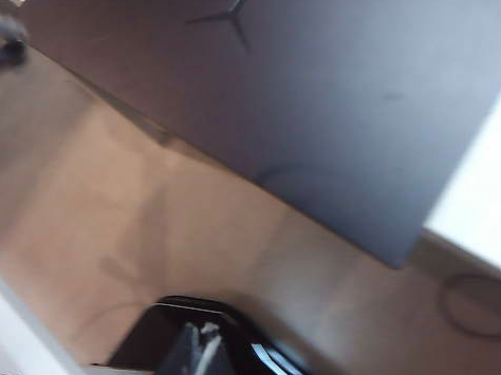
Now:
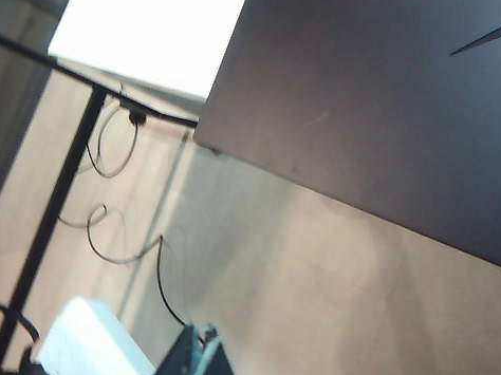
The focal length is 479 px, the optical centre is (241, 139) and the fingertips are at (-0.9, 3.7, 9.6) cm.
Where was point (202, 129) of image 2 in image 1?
[18, 19]
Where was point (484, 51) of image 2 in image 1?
[201, 27]
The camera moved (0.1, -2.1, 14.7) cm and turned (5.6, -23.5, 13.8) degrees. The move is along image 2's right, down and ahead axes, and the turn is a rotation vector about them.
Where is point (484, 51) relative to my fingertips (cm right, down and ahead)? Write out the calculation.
Match in image 1: (201, 27)
Lens distortion: small
Without the rotation = (201, 27) rotated by (-5.6, 23.5, -13.8) degrees = (379, 61)
Disparity in x = 379 − 484 = -105 px
Pixels from centre = 379 − 241 = 138 px
Depth = (focal length × move right − pixels from centre × move ahead) ÷ disparity = (479 × 0.1 − 138 × 14.7) ÷ (-105) = (47.9 − 2028.6) ÷ (-105) = -1980.7 ÷ (-105) = 18.9 cm
Right of the camera = (x − centre x) × depth ÷ focal length = (484 − 241) × 18.9 ÷ 479 = 9.6 cm
Down from the camera = (y − centre y) × depth ÷ focal length = (51 − 139) × 18.9 ÷ 479 = -3.5 cm
Offset = (right, down, depth) − fingertips = (9.6, -3.5, 18.9) − (-0.9, 3.7, 9.6) = (10.5, -7.2, 9.3) cm
Would the fingertips close on that exact spot? no
